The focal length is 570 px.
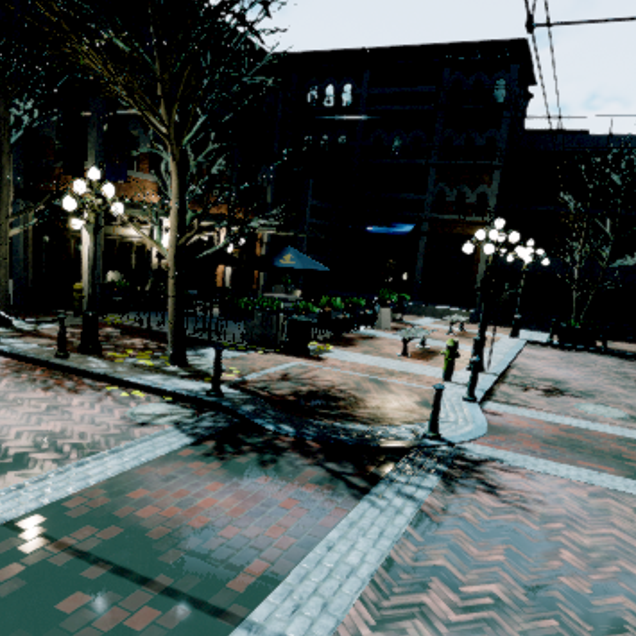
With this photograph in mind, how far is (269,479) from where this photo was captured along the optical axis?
6608 mm

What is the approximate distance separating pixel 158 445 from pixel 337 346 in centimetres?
918

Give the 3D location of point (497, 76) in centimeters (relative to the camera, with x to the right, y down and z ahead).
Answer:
(810, -1087, 2761)

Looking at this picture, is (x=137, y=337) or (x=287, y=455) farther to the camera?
(x=137, y=337)

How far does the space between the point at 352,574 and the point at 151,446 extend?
349 cm

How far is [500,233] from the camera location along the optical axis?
14.3 m

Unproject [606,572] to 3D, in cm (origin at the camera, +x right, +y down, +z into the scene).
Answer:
(272, 242, 536)

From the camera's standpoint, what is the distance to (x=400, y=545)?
17.7ft

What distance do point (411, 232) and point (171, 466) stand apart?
24.4m

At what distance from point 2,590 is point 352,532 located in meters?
3.08

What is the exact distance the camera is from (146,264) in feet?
61.7

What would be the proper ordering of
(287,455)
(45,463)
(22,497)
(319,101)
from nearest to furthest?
(22,497)
(45,463)
(287,455)
(319,101)

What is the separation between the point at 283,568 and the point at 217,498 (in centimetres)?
144

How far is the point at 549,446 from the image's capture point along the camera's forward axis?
360 inches

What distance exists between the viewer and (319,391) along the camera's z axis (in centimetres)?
1062

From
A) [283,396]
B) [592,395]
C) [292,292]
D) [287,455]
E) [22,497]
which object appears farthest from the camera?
[292,292]

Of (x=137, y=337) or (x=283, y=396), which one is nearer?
(x=283, y=396)

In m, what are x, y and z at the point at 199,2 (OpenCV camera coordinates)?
(-1.79, -4.67, 8.94)

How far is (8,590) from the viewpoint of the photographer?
4.00 meters

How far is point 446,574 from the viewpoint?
4.99 meters

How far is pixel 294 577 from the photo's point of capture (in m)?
4.62

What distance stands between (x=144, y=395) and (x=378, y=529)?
17.5 ft
